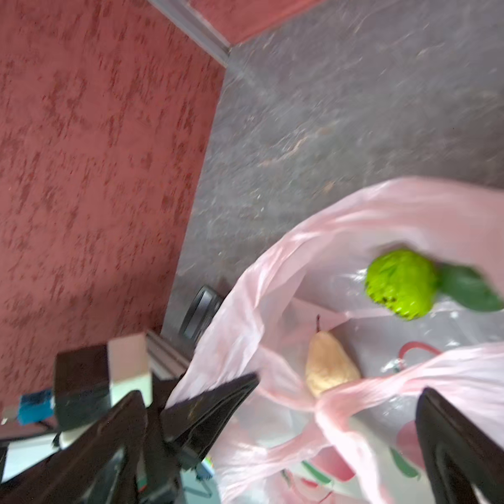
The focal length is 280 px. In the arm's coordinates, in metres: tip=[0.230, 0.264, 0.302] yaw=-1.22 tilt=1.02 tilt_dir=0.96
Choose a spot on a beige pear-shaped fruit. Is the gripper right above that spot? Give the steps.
Beige pear-shaped fruit: pixel (330, 370)
Going straight down, the gripper lands at: (460, 358)
Offset right in the image ≈ -0.125 m
Offset up in the image ≈ -0.013 m
Image right, in the arm's axes = (cos(yaw), sin(yaw)) = (cos(-1.22), sin(-1.22)) = (0.344, -0.939)
Image up, in the arm's axes = (-sin(yaw), cos(yaw)) = (0.939, 0.344)
Move = offset right × image right + offset up × image up = -0.125 × (0.344, -0.939) + (-0.013) × (0.939, 0.344) = (-0.055, 0.113) m
Goal = tip + move = (0.230, 0.264) + (-0.055, 0.113) = (0.175, 0.377) m
Distance to move = √((-0.055)² + 0.113²) = 0.126 m
Lined up (within 0.02 m)? 0.126 ≥ 0.02, so no
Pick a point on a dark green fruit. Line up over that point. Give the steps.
Dark green fruit: pixel (462, 282)
Going straight down, the gripper lands at: (460, 358)
Offset right in the image ≈ 0.024 m
Offset up in the image ≈ 0.066 m
Image right, in the arm's axes = (cos(yaw), sin(yaw)) = (cos(-1.22), sin(-1.22)) = (0.344, -0.939)
Image up, in the arm's axes = (-sin(yaw), cos(yaw)) = (0.939, 0.344)
Move = offset right × image right + offset up × image up = 0.024 × (0.344, -0.939) + 0.066 × (0.939, 0.344) = (0.070, 0.000) m
Goal = tip + move = (0.230, 0.264) + (0.070, 0.000) = (0.300, 0.264) m
Distance to move = √(0.070² + 0.000²) = 0.070 m
Lined up already (within 0.02 m)? 0.070 ≥ 0.02, so no
